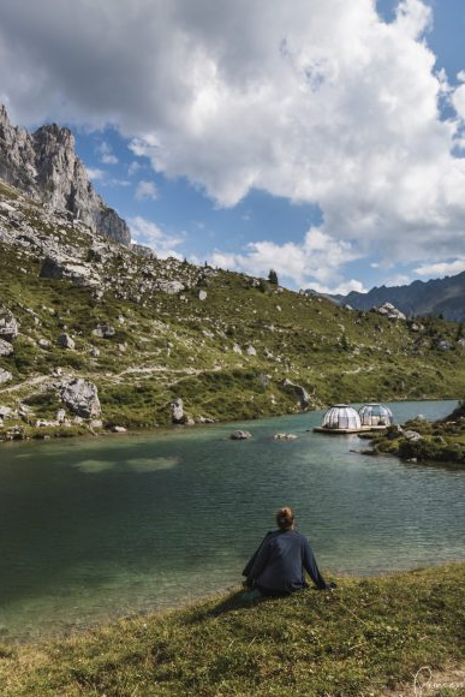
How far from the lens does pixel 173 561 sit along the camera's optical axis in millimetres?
32231

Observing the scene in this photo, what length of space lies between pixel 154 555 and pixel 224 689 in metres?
21.6

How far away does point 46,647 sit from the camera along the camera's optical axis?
20.2 m

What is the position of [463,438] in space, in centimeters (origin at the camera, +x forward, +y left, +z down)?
(7648, -3774, 1492)

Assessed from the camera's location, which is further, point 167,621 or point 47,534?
point 47,534

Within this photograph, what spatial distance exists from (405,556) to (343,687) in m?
21.3

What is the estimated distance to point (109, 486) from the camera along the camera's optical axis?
5588 cm

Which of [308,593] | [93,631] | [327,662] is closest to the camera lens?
[327,662]

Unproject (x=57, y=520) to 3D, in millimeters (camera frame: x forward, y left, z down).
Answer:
(42519, 15928, 15810)

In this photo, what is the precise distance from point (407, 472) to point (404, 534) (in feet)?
88.7

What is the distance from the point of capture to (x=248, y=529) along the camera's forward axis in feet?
127

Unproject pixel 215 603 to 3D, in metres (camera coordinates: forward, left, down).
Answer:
(20.51, 0.74, 11.29)

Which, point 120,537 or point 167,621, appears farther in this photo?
point 120,537

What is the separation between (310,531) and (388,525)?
274 inches

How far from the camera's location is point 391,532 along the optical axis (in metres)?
37.1

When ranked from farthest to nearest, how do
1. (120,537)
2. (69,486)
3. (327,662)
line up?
(69,486) > (120,537) > (327,662)

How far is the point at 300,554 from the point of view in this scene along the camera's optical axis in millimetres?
18185

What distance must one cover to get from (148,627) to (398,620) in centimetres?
1026

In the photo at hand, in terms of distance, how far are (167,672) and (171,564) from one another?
18037 millimetres

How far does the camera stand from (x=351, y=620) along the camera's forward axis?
54.6 feet

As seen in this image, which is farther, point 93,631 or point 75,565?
point 75,565

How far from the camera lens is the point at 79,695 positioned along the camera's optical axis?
1395 cm

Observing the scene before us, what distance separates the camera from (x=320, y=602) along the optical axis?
58.2 ft
